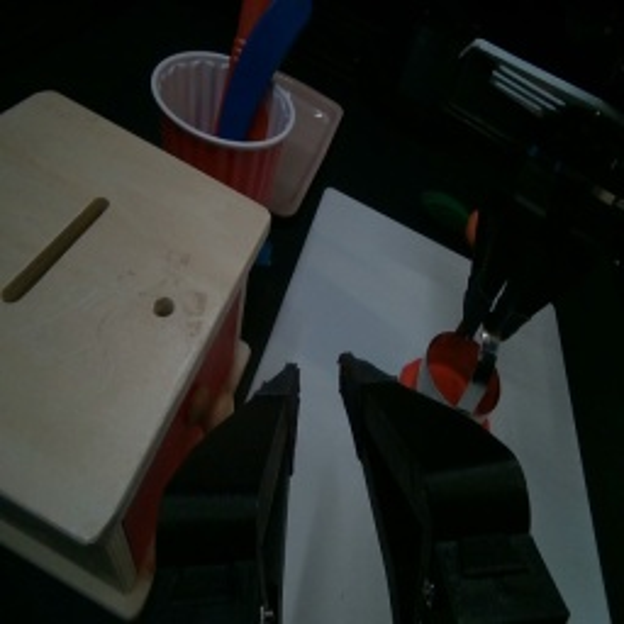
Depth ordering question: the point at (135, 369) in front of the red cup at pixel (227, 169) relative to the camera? yes
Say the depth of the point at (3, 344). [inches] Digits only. 5.5
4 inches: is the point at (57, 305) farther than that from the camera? yes
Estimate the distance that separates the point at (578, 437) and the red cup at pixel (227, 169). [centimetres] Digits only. 33.1
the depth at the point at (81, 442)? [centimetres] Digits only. 13.0
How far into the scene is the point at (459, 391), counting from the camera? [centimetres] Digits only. 26.5
